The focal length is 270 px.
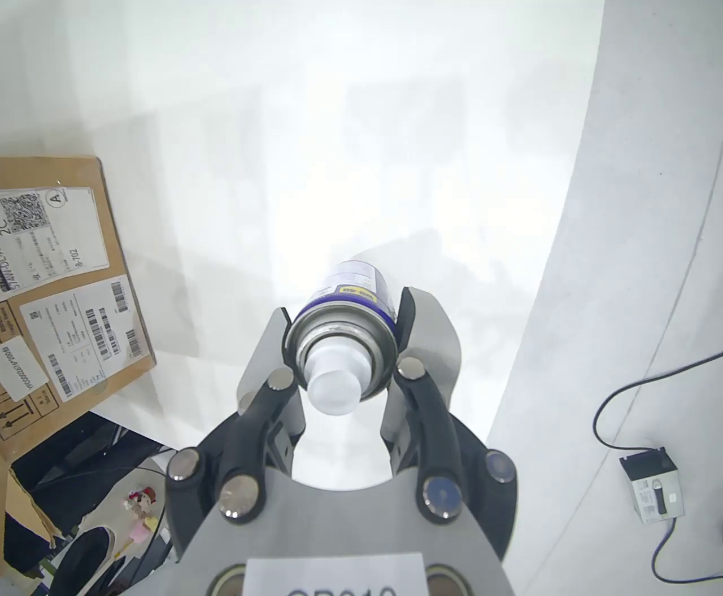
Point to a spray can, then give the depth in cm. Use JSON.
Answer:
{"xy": [348, 343], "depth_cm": 9.1}

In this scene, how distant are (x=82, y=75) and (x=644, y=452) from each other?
1483mm

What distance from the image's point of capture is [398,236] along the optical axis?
181mm

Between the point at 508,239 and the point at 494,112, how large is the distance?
0.229ft

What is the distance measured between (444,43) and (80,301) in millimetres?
350

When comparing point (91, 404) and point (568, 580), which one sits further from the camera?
point (568, 580)

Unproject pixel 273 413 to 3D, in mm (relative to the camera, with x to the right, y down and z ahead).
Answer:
(-24, 34, 77)

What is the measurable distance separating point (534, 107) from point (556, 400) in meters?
1.003

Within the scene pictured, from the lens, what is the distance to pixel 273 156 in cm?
18.6

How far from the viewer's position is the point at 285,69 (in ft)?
0.535

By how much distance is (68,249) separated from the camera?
22.3 centimetres

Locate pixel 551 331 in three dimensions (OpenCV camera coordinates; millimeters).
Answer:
(572, 114, 797)

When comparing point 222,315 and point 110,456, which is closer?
point 222,315

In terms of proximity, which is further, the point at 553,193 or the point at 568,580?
the point at 568,580

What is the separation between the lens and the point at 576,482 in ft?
3.020

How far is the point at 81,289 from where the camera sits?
0.238 m

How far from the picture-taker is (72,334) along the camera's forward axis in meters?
0.234

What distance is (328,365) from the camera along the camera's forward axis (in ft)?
0.281
